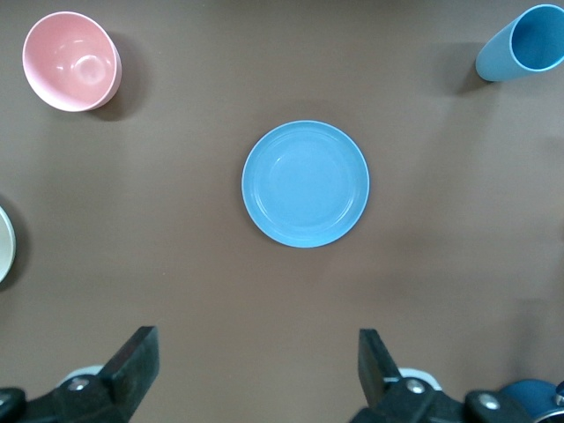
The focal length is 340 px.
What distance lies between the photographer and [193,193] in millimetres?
559

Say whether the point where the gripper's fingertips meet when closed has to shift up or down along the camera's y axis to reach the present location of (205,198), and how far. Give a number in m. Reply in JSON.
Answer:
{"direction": "up", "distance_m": 0.083}

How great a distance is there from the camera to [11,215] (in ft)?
1.867

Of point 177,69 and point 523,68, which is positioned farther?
point 177,69

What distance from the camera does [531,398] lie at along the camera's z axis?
1.812 ft

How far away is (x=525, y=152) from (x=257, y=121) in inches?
17.02

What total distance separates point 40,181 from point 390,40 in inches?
23.96

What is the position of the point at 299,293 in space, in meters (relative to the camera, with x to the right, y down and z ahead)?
(0.025, 0.138, 0.581)

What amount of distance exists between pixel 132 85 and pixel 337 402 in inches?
25.29

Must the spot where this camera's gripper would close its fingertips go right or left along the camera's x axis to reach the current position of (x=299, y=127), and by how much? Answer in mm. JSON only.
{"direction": "right", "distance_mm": 34}

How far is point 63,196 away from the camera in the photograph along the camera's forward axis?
0.564 m

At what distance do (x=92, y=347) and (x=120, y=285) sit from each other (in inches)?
5.13

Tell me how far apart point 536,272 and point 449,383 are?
243 mm

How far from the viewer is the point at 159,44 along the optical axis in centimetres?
52.8

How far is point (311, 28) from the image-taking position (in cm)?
52.2

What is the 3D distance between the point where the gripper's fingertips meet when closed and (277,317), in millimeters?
440

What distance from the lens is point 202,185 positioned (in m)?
0.558

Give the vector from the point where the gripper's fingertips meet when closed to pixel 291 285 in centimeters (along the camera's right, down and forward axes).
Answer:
(2.3, 6.4, 41.5)

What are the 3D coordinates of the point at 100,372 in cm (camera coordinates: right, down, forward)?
(-6.2, 5.4, 11.4)

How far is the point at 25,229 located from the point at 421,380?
0.671m

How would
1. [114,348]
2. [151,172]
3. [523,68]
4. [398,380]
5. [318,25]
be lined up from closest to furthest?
1. [398,380]
2. [523,68]
3. [318,25]
4. [151,172]
5. [114,348]

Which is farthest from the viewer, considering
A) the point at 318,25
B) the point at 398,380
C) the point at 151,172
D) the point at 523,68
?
the point at 151,172

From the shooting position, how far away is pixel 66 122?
547 mm

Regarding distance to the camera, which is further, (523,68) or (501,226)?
(501,226)

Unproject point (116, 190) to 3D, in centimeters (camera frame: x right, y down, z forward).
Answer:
(-27.7, -3.7, 56.1)

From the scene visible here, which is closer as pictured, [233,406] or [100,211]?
[100,211]

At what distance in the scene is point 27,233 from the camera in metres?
0.573
